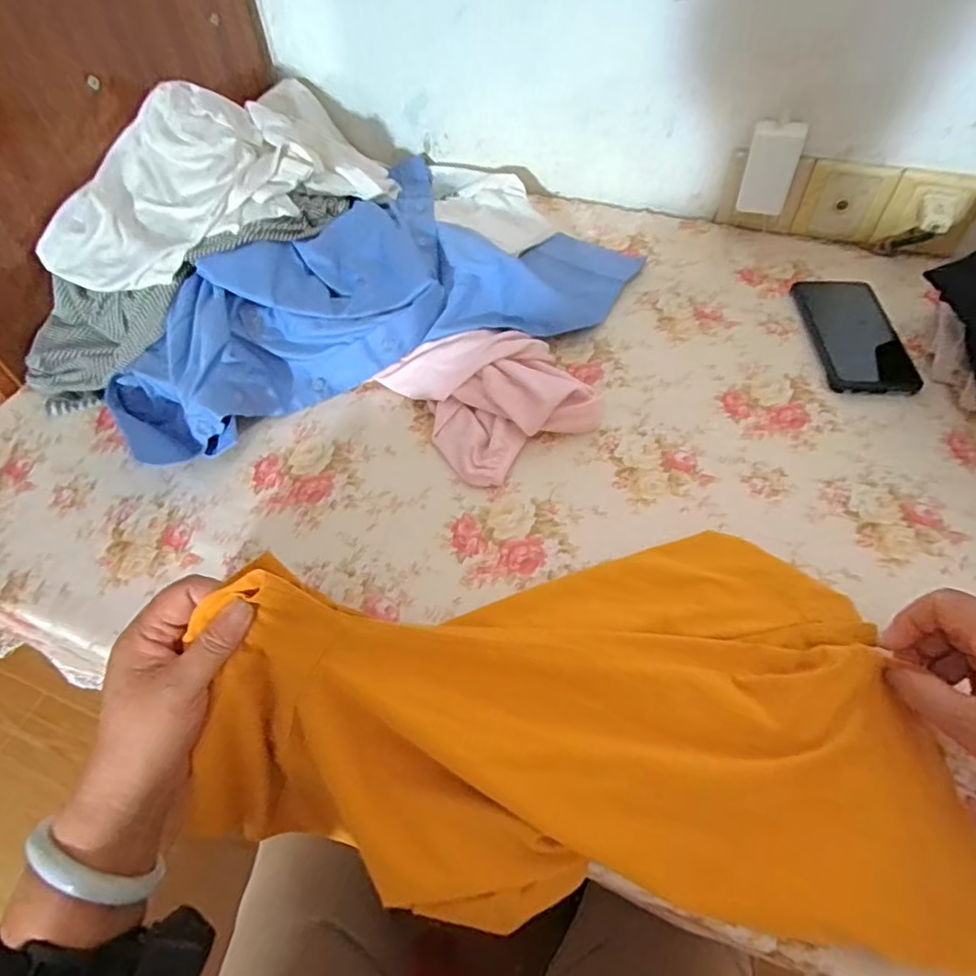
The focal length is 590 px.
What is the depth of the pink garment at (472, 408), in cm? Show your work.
Edges: (396, 363), (503, 483)
Actual size ≈ 14.4 cm
Apparent size = √((503 − 396)² + (483 − 363)²) = 161 px
Depth = focal length × actual size / apparent size = 590 × 14.4 / 161 = 52.8 cm
